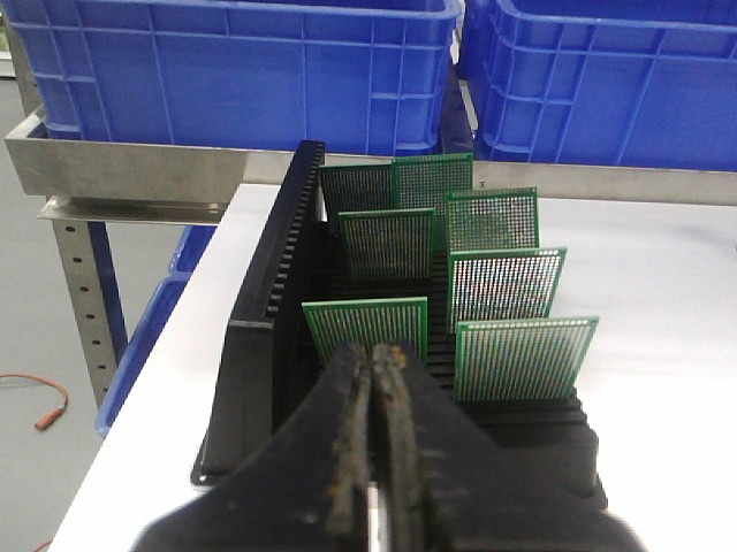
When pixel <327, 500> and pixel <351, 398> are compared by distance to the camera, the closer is pixel <327, 500>.
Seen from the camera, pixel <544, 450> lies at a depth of 272 millimetres.
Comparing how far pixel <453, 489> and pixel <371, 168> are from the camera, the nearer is pixel <453, 489>.
